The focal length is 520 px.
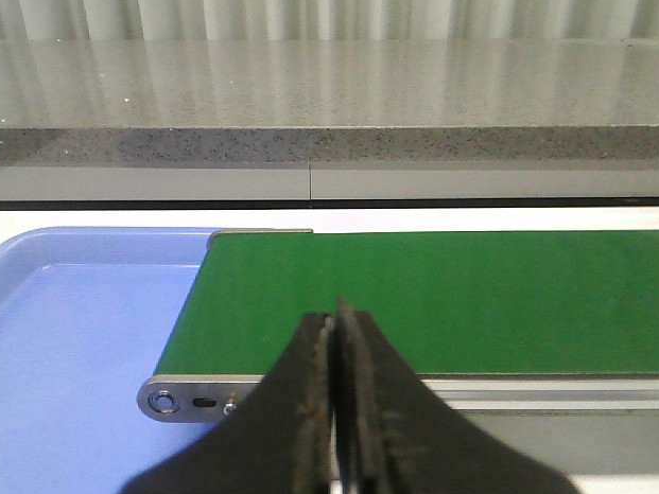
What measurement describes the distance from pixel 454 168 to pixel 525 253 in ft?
0.712

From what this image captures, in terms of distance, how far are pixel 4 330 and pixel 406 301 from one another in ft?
0.995

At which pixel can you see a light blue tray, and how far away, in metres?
[76,346], 0.384 metres

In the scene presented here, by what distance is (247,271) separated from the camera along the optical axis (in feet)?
1.130

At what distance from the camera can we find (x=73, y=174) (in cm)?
56.5

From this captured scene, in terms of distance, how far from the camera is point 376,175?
56.3cm

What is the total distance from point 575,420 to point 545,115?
1.223 feet

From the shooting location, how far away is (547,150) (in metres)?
0.536

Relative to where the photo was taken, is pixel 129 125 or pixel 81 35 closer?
pixel 129 125

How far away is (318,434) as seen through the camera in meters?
0.067

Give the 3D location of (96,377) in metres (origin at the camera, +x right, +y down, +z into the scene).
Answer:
(-0.156, 0.087, 0.356)

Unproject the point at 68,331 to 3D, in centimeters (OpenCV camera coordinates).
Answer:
(-19.5, 6.3, 39.8)

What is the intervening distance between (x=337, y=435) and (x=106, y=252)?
0.415 metres

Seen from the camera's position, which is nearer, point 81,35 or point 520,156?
point 520,156

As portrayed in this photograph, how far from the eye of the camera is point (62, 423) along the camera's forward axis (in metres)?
0.324

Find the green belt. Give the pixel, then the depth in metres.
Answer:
(436, 302), 0.311 metres

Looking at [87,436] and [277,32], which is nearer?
[87,436]

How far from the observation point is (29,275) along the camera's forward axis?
459 mm

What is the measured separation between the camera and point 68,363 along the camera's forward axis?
14.52 inches
